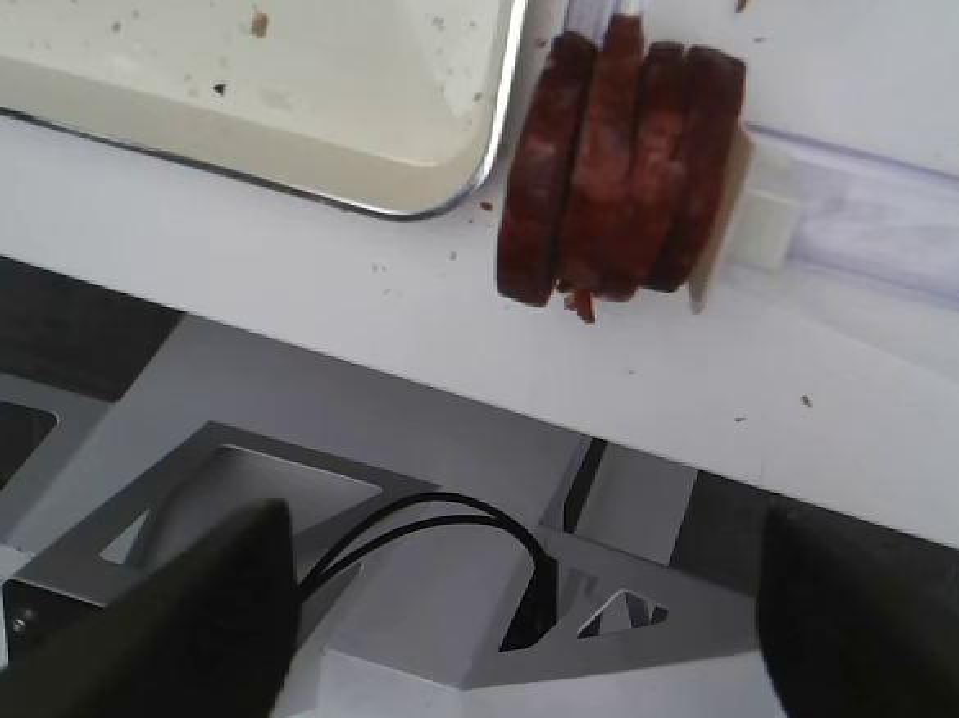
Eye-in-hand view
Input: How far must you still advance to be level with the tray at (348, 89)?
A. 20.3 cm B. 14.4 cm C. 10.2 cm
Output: B. 14.4 cm
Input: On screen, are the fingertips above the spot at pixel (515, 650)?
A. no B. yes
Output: B. yes
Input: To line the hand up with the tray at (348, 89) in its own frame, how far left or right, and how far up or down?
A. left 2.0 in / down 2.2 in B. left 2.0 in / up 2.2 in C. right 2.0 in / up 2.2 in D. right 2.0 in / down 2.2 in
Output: B. left 2.0 in / up 2.2 in
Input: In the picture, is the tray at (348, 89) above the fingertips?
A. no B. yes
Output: B. yes
